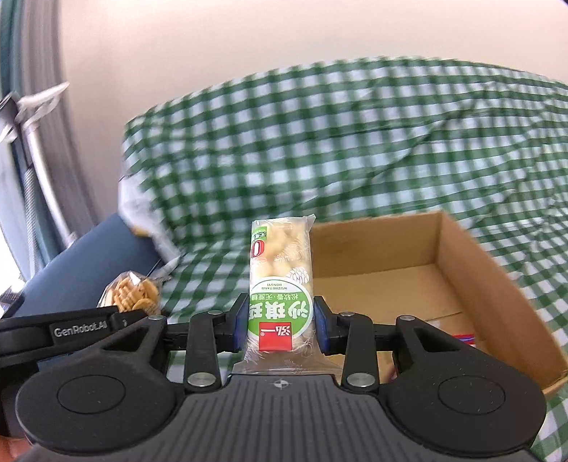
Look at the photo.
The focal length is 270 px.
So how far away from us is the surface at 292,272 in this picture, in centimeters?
14.0cm.

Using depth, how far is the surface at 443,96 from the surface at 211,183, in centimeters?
64.8cm.

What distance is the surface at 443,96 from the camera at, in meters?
0.560m.

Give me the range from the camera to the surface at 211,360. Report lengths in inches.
2.5in.

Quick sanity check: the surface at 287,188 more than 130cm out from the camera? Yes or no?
No.

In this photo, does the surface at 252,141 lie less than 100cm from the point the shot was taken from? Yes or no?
Yes.

